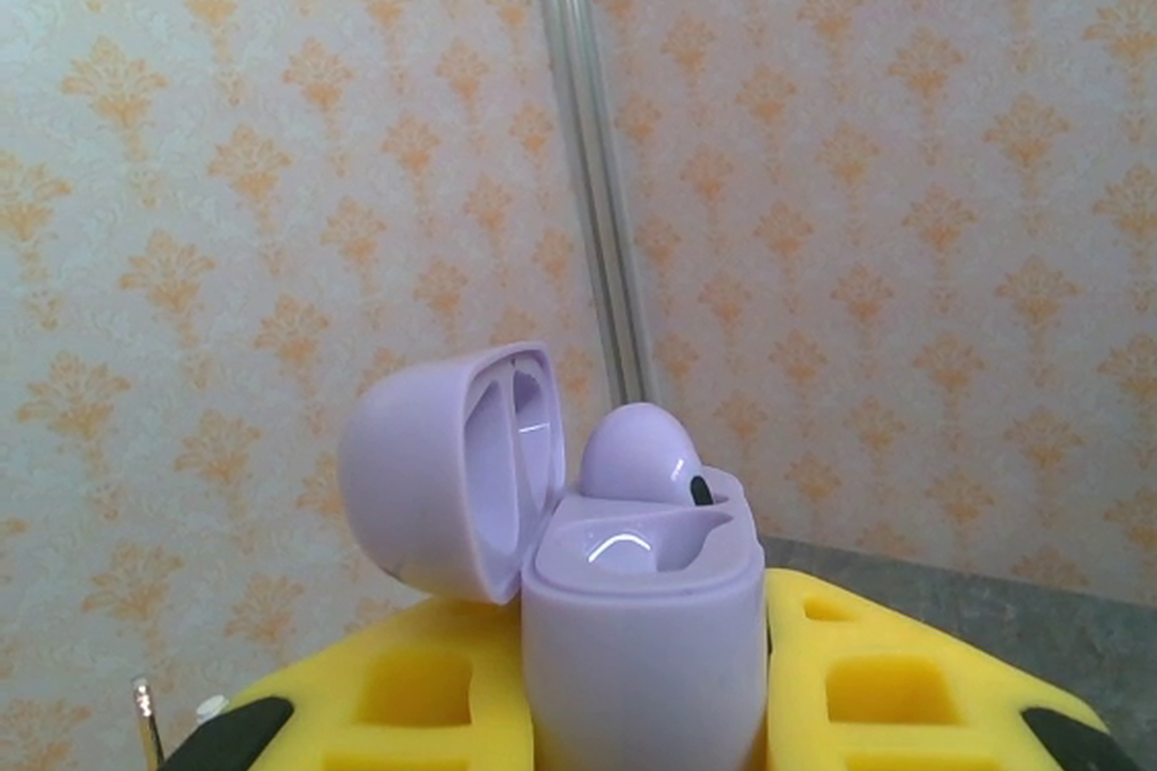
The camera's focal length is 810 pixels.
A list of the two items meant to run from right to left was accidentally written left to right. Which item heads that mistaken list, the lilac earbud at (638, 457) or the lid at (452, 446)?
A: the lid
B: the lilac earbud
A

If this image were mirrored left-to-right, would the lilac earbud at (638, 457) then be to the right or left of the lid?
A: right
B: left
B

